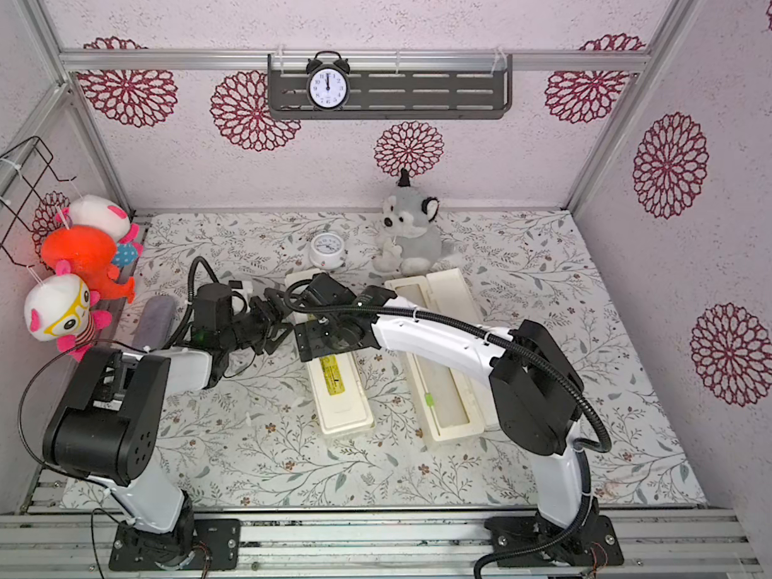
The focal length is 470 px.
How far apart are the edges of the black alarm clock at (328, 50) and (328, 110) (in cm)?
12.6
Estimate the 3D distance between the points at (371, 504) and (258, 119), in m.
0.822
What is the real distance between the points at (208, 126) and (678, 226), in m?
1.007
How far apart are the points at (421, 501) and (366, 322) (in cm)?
38.0
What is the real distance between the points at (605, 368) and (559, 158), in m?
0.521
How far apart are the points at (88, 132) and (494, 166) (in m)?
0.968
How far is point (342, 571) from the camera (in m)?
0.737
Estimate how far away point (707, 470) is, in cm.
83.3
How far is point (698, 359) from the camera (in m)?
0.868
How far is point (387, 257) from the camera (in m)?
1.071
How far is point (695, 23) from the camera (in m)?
0.867
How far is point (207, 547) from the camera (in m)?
0.749
